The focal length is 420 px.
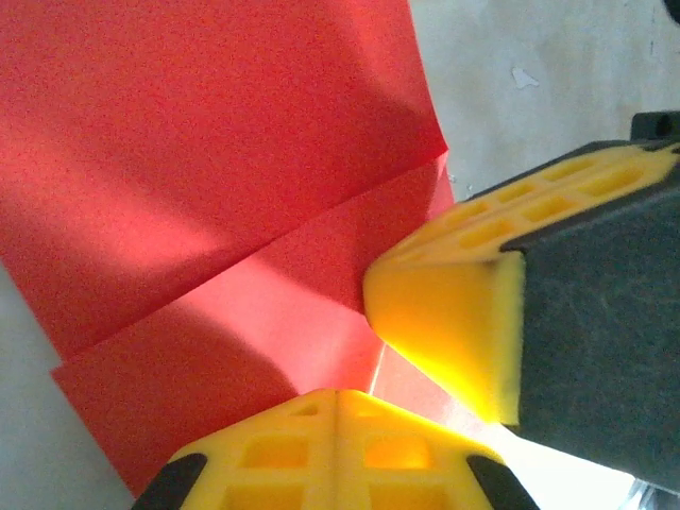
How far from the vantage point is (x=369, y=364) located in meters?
0.103

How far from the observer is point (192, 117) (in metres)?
0.074

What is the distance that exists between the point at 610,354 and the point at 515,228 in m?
0.025

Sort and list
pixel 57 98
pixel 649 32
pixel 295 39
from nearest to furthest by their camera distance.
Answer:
pixel 57 98
pixel 295 39
pixel 649 32

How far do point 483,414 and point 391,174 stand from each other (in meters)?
0.058

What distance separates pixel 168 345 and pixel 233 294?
0.015 meters

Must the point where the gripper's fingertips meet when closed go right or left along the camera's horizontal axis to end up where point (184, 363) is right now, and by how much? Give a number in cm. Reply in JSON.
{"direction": "left", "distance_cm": 2.8}

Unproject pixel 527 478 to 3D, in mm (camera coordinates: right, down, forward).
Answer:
(74, 84, 157)

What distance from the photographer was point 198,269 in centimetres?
7.7

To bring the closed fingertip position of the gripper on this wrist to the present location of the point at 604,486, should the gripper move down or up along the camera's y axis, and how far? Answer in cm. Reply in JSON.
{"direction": "down", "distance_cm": 7.6}

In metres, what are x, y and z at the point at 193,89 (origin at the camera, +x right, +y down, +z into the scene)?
(-0.025, -0.030, 0.074)

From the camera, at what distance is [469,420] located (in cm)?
13.1

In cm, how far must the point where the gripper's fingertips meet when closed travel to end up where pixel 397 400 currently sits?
2.4

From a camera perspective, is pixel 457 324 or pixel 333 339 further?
pixel 333 339

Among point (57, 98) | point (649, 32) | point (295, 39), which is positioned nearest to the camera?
point (57, 98)

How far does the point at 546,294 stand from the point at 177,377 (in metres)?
0.065

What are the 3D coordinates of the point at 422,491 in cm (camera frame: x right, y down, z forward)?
(1.3, 3.3, 5.9)

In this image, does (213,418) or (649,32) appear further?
(649,32)

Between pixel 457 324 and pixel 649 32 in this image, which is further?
pixel 649 32

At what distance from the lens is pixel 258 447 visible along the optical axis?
7.2 cm

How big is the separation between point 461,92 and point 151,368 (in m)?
0.104

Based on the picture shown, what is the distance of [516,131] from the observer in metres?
0.134

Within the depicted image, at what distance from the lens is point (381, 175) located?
0.102 meters

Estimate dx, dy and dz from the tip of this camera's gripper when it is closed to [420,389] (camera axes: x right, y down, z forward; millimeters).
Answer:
(23, 2, 22)

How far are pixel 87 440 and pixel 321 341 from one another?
0.047 meters

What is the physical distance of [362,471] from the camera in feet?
0.198

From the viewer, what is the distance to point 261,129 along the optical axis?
0.082 m
